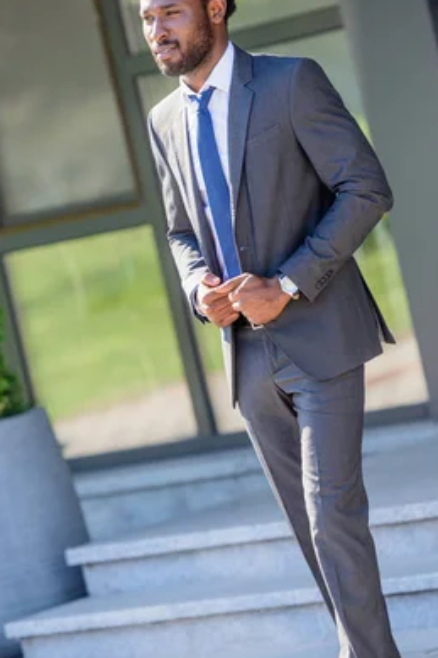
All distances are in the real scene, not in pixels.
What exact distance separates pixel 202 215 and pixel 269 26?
5868 millimetres

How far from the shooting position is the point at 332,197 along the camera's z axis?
7.75 m

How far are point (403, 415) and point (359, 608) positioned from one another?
19.8 ft

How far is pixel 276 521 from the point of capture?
11.0 metres

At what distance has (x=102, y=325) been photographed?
14.8 m

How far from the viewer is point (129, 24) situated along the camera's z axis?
14221mm

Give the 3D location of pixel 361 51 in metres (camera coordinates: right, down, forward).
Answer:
(0.58, -1.13, 12.84)

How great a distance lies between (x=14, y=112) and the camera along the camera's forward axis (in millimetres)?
14849

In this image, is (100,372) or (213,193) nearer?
(213,193)

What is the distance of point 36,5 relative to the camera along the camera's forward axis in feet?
48.0

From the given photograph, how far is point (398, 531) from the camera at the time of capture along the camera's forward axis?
10483mm

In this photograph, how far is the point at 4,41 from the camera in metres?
14.8

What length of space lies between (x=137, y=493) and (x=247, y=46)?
208cm

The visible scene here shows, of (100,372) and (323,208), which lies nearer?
(323,208)

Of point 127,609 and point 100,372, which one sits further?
point 100,372

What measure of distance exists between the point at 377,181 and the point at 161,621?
381 cm

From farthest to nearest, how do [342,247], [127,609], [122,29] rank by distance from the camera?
1. [122,29]
2. [127,609]
3. [342,247]

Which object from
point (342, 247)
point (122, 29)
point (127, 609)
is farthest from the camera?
point (122, 29)

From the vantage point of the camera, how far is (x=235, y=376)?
7778mm

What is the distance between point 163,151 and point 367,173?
75 centimetres

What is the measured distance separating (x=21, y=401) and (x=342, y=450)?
4.71m

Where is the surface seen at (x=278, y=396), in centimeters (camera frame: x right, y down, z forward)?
(14, 16, 769)

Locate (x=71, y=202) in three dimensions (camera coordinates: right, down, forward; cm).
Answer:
(-69, -59, 1480)
